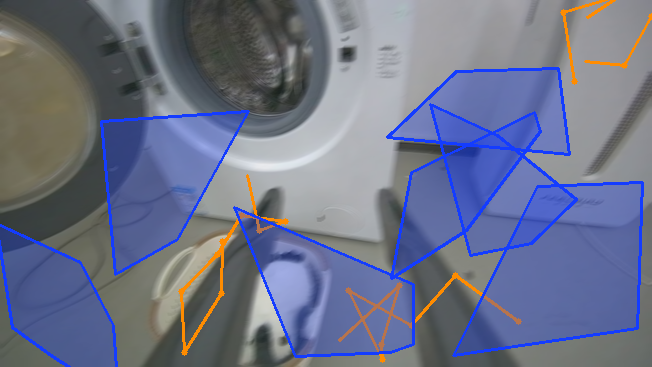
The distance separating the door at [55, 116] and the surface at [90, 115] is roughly 2 in.
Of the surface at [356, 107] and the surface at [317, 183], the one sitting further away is the surface at [317, 183].
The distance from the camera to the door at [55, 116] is 15 in.
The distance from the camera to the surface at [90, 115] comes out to 17 in.
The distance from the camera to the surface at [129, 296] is 24 in.
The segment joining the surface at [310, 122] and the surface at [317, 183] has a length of 6 in.
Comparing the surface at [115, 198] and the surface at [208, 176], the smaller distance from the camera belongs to the surface at [208, 176].
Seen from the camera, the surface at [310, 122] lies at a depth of 20 in.
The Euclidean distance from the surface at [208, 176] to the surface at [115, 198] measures 22 in.
